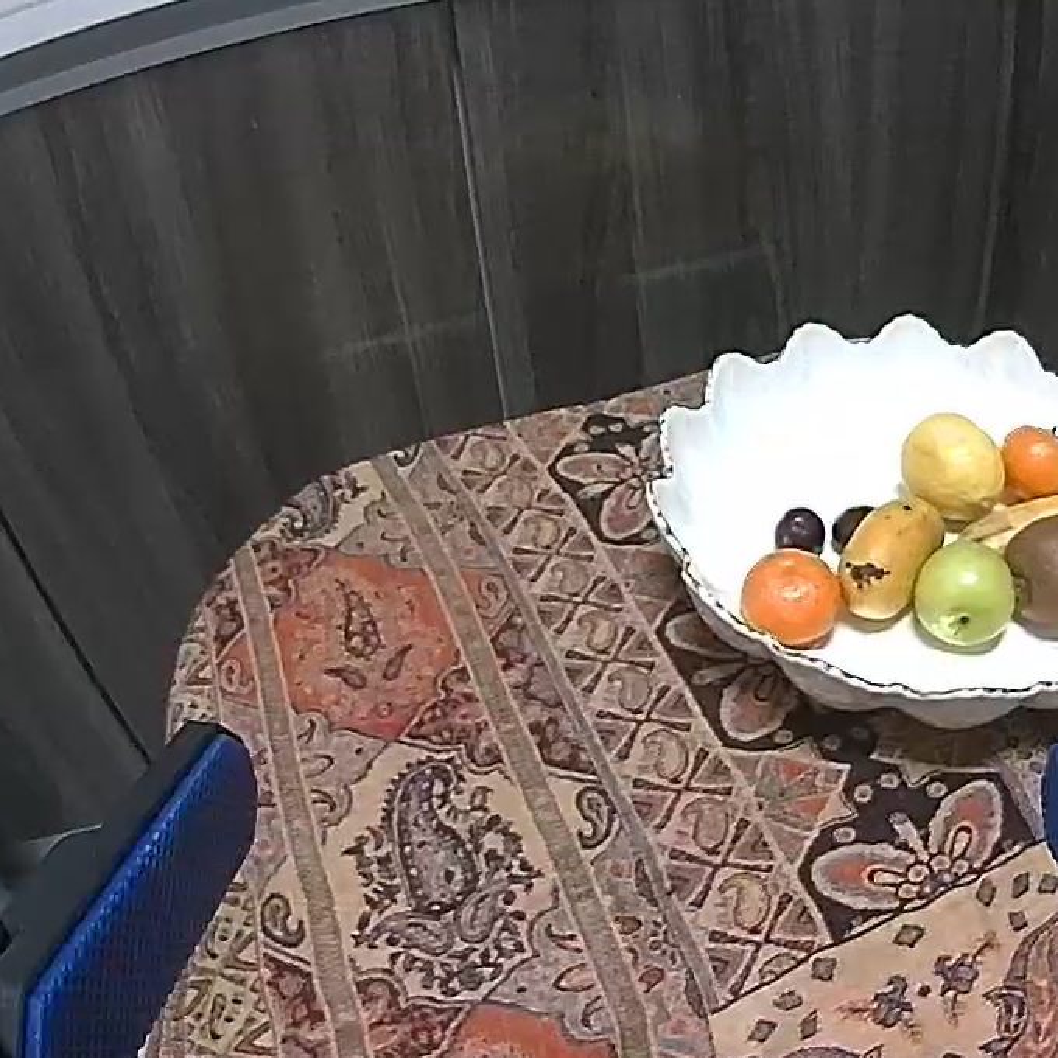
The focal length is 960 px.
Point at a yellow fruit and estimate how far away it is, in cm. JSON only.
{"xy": [949, 464], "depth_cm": 48.5}
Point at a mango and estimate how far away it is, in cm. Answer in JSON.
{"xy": [887, 557], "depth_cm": 43.5}
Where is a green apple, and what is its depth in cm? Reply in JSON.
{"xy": [962, 595], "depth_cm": 42.1}
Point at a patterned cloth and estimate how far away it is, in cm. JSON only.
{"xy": [503, 802], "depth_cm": 39.0}
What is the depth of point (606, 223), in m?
0.661
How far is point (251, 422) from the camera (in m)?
0.638
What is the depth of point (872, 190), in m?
0.727
